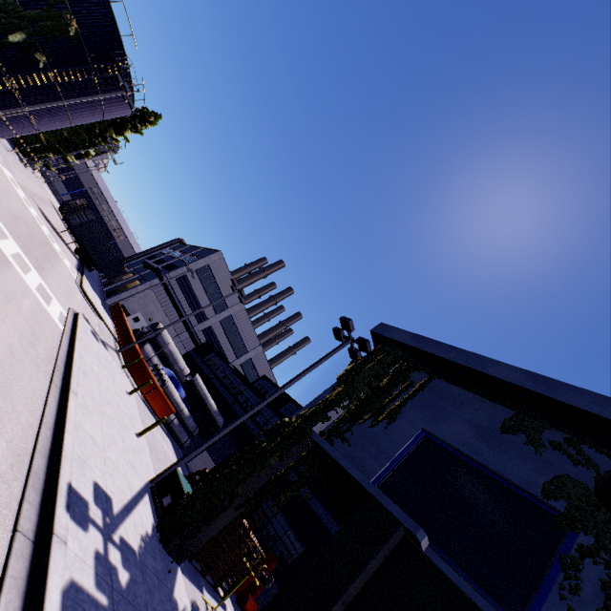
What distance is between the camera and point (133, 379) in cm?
2075

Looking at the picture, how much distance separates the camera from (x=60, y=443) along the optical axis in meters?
6.30

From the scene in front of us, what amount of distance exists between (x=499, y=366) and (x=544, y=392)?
141cm

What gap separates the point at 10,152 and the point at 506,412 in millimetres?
45223

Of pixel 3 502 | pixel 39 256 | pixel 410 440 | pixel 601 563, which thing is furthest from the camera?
pixel 39 256

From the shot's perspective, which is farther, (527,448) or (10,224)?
(10,224)

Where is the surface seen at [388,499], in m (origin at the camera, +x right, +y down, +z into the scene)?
(2.08, 4.89, 7.69)

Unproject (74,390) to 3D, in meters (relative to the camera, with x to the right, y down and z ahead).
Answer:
(-6.49, 2.40, 8.59)

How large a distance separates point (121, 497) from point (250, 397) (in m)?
20.9

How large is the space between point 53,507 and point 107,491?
2416 millimetres

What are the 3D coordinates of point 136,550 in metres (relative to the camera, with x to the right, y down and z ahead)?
(-3.70, 5.38, 6.71)

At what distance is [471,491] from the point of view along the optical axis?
7.88 m

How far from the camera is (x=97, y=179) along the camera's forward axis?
72.1 metres

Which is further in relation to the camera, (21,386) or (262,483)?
(262,483)

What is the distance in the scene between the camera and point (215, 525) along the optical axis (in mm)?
9055

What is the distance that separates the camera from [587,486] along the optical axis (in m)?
7.15

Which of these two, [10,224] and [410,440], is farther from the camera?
[10,224]

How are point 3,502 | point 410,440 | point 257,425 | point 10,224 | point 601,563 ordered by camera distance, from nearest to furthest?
point 3,502
point 601,563
point 410,440
point 10,224
point 257,425

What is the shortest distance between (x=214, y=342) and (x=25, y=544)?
136 feet

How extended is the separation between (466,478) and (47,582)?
28.8ft

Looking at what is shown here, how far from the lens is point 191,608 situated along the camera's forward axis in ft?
25.8

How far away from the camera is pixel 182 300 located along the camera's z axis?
1601 inches

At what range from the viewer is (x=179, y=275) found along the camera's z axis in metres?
37.8
